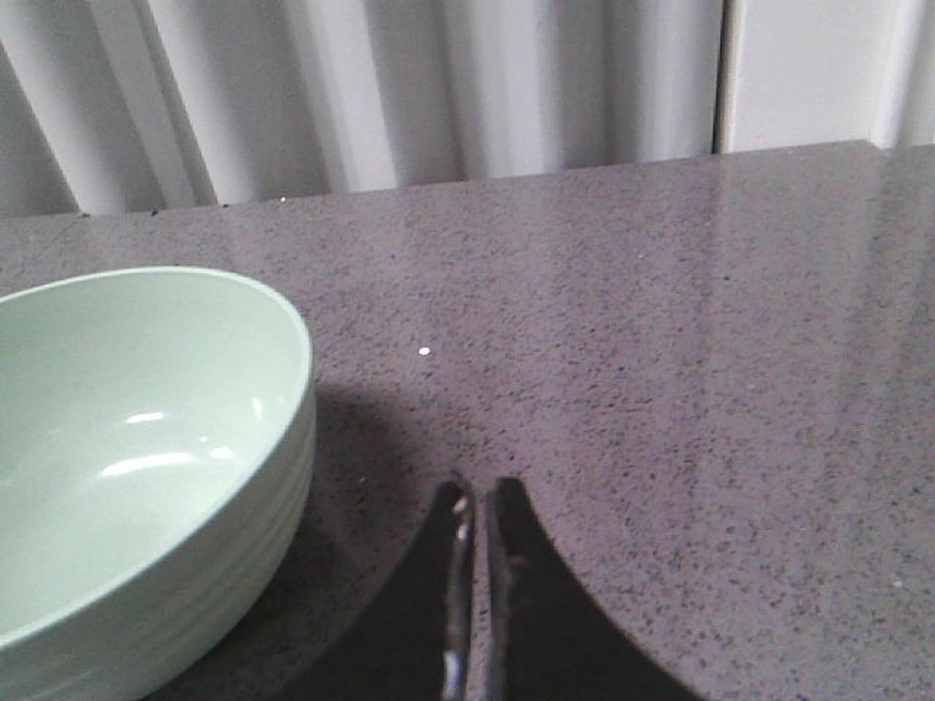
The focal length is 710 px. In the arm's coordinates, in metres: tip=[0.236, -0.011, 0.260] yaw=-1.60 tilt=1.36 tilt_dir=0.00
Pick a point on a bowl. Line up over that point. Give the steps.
Bowl: at (157, 397)
Spot straight below the gripper: below the image
Error right in the image: about -0.162 m
Error up in the image: about 0.190 m
Image right, in the arm's axes = (cos(yaw), sin(yaw)) = (cos(-1.60), sin(-1.60)) = (-0.029, -1.000)
Image up, in the arm's axes = (-sin(yaw), cos(yaw)) = (1.000, -0.029)
Move = error right * image right + error up * image up = -0.162 * (-0.029, -1.000) + 0.190 * (1.000, -0.029) = (0.195, 0.156) m
New position = tip + move = (0.236, -0.011) + (0.195, 0.156) = (0.431, 0.145) m
Distance to move = sqrt(0.195^2 + 0.156^2) = 0.250 m
Lined up before moving (within 0.02 m)? 0.250 >= 0.02, so no
